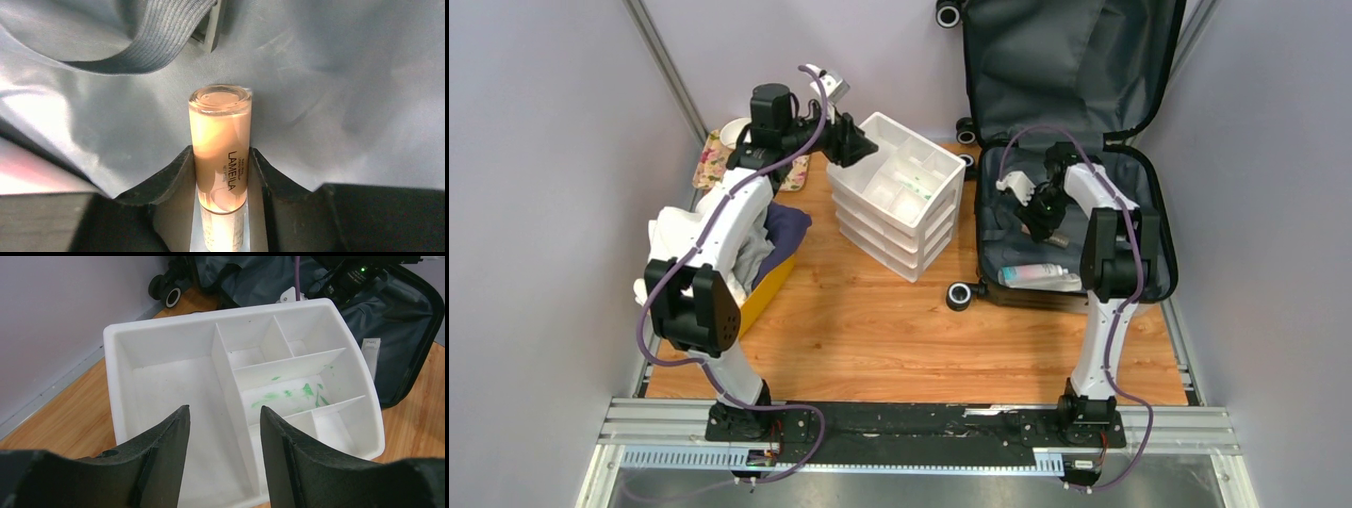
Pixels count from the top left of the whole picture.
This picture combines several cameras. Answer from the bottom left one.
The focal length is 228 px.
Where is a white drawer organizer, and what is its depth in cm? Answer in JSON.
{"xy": [168, 382], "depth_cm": 23.9}
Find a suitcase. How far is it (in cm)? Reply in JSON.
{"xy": [404, 324], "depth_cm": 54.2}
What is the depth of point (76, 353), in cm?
44.8
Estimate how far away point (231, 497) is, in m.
0.197
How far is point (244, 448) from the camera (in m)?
0.203
